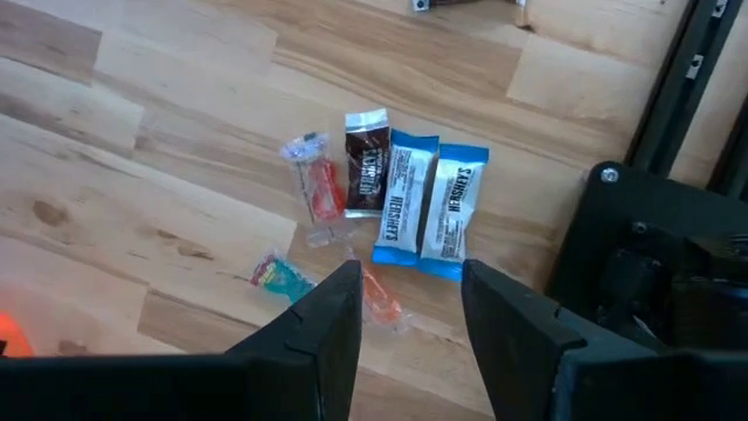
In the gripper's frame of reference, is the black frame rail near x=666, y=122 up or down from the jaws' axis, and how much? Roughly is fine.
up by 1 in
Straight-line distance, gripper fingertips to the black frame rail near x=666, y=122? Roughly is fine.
9 in
